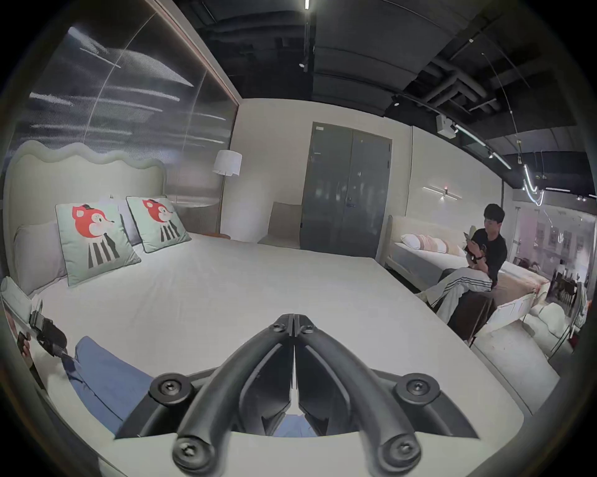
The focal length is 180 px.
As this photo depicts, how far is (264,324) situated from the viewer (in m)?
0.468

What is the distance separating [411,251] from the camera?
2.170 meters

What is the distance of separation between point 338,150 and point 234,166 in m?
1.702

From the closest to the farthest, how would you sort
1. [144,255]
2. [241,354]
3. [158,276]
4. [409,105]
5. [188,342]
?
[241,354], [188,342], [158,276], [144,255], [409,105]

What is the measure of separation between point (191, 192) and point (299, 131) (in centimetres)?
197.9

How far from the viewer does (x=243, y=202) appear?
2.823 meters

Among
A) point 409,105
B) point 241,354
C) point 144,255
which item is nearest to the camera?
point 241,354

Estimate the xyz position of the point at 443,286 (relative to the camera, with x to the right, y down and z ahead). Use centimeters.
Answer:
(116.5, 37.9, 106.8)

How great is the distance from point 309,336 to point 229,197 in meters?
3.059

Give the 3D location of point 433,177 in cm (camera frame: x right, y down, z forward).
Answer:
(264.1, -121.0, 266.4)

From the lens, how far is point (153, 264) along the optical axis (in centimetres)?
67.1

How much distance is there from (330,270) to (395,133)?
3.117m

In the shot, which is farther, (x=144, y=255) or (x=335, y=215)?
(x=335, y=215)

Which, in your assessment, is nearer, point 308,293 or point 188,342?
point 188,342

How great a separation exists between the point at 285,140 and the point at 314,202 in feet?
3.799

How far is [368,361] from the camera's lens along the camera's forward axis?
355 mm

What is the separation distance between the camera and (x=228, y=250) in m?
1.090

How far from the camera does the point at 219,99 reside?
6.331ft

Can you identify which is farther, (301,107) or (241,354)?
(301,107)

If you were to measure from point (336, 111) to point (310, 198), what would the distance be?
1.672 meters

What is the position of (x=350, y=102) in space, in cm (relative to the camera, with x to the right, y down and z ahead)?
(89.8, -235.9, 235.9)

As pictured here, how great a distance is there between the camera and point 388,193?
2798 millimetres

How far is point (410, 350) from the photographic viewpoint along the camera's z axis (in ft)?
1.252
